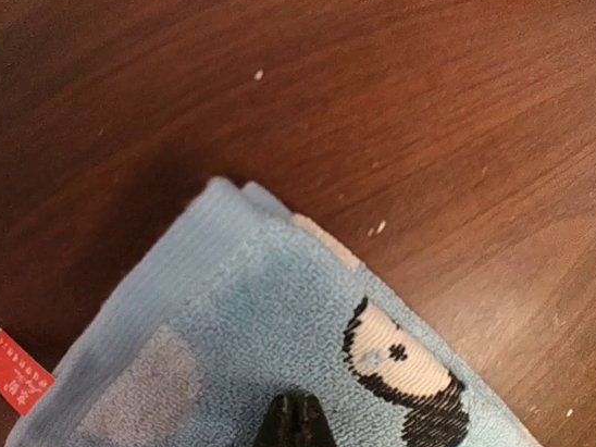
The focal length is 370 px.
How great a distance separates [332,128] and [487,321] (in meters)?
0.082

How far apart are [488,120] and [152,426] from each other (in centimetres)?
14.1

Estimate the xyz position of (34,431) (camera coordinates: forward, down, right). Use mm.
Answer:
(74, 60, -75)

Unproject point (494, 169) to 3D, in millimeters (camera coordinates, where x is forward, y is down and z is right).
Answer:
(112, -18, 67)

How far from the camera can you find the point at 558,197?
0.378ft

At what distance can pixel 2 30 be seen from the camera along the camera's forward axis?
0.305 feet

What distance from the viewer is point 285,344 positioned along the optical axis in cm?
8.5

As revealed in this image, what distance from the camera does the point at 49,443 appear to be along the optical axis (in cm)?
7.5

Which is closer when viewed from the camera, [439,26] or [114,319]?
[114,319]

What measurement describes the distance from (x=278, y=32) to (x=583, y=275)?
0.480 feet

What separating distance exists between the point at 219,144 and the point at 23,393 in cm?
9.5

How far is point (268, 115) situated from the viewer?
103 millimetres

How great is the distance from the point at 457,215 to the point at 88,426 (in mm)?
126

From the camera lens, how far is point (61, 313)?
9.4 cm

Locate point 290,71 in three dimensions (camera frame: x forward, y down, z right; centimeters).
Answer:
(10.5, -4.6, -0.2)

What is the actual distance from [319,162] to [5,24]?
0.427 feet

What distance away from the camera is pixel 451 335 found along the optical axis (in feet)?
0.355

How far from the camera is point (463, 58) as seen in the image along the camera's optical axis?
112mm

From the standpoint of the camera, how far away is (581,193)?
0.117 m

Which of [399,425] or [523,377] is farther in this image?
[523,377]
